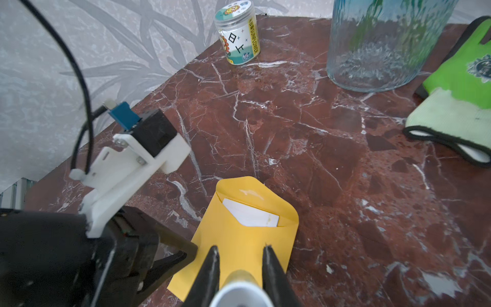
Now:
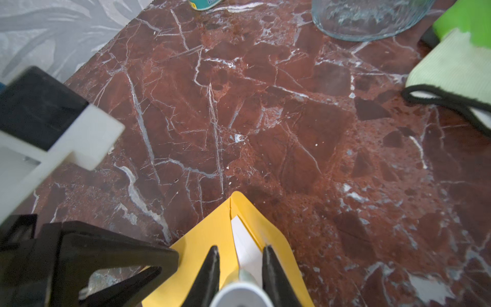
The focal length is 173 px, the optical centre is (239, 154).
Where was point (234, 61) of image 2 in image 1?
[265, 103]
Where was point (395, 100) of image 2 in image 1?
[398, 136]
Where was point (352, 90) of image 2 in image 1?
[363, 128]
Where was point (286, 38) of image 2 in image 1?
[307, 88]
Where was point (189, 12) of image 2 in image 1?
[227, 66]
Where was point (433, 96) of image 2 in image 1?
[427, 134]
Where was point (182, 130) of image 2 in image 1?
[224, 154]
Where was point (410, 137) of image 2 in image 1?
[413, 165]
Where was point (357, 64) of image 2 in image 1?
[366, 109]
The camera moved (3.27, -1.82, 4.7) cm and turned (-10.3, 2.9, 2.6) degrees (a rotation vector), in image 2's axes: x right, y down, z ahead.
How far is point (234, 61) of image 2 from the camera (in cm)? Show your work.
Match in image 1: (265, 103)
Lens distortion: small, but non-square pixels can throw off triangulation
Estimated depth ≈ 23.5 cm
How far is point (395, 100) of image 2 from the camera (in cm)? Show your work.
Match in image 1: (398, 136)
Lens distortion: small
Without the rotation = (398, 136) rotated by (10.3, -2.9, -2.6) degrees = (387, 98)
Disparity in x = 387 - 395 = -8 px, too small to triangulate
Estimated depth ≈ 16.0 cm
